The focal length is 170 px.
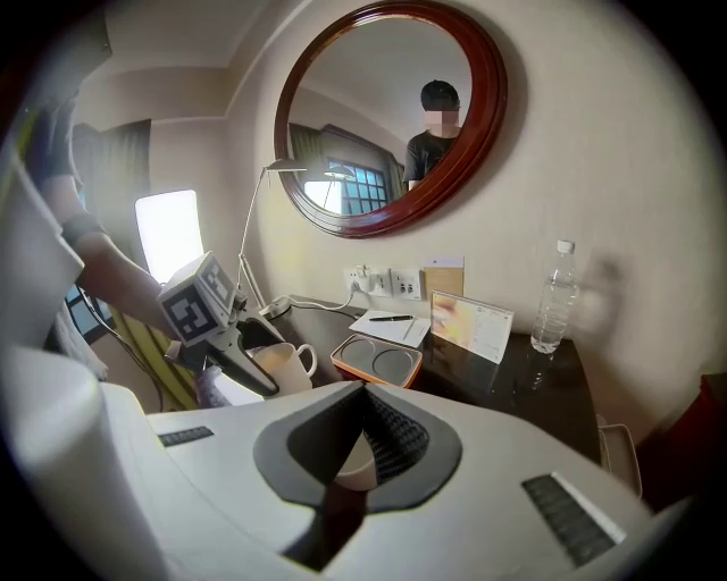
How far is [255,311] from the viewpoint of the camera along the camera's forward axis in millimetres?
262

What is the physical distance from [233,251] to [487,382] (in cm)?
142.4

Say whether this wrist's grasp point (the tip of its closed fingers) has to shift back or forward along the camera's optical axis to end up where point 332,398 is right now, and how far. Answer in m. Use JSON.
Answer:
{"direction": "back", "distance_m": 0.018}

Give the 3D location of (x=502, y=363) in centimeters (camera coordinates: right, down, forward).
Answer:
(26.4, 13.7, 26.5)

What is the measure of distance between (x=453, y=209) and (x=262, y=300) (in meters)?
0.801

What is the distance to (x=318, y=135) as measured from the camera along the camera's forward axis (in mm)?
434

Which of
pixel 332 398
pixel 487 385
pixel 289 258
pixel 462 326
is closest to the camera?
pixel 332 398

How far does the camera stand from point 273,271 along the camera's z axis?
981 mm

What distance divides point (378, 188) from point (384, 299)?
1.050ft

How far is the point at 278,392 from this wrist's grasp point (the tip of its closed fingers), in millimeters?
178

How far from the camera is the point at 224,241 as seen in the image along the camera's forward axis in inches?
36.87

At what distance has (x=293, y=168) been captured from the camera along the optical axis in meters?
0.391

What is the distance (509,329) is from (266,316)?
2.526ft

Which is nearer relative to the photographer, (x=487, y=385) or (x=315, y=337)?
(x=487, y=385)

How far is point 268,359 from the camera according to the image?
255 mm

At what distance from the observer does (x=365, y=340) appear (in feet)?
1.314

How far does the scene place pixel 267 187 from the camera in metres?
0.723

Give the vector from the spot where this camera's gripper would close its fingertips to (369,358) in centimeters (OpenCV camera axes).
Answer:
(1.5, 8.4, 24.0)

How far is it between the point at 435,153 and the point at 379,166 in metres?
0.143

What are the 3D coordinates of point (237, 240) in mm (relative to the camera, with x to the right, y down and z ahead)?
(-894, -371, 1010)

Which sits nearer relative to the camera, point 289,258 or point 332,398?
point 332,398

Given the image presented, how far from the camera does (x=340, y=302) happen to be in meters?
0.682

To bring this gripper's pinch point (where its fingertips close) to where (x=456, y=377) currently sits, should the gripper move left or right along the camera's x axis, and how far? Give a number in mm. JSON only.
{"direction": "right", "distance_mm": 172}

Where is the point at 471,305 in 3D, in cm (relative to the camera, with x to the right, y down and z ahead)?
(19.8, 2.4, 29.0)

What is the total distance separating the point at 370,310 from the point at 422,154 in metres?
0.454

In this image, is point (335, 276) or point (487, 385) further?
point (335, 276)

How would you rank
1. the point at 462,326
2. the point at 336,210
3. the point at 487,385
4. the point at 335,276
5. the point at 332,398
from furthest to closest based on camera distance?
1. the point at 335,276
2. the point at 336,210
3. the point at 462,326
4. the point at 487,385
5. the point at 332,398
